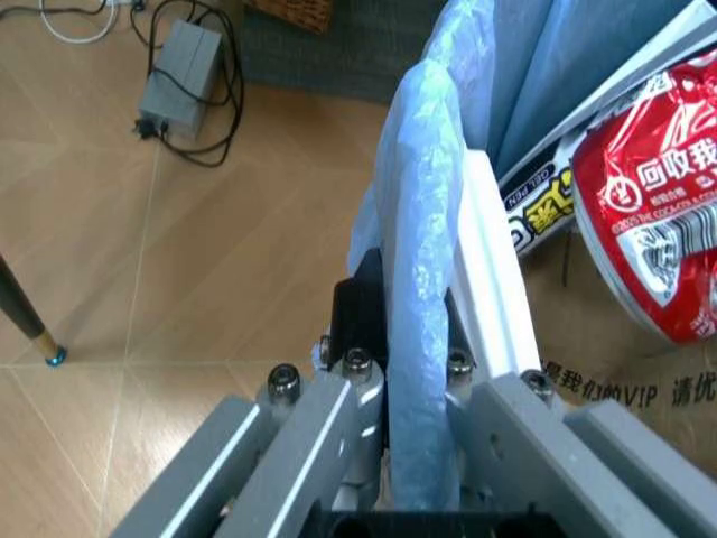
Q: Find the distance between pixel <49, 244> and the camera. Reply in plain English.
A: The depth of pixel <49, 244> is 764 millimeters.
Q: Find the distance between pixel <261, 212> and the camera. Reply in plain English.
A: The depth of pixel <261, 212> is 889 millimeters.
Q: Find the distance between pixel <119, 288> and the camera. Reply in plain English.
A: The depth of pixel <119, 288> is 764 millimeters.
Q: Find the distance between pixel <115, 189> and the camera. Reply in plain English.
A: The depth of pixel <115, 189> is 829 millimeters.
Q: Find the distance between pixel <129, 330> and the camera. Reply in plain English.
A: The depth of pixel <129, 330> is 743 millimeters.
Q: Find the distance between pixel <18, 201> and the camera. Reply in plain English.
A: The depth of pixel <18, 201> is 780 millimeters.
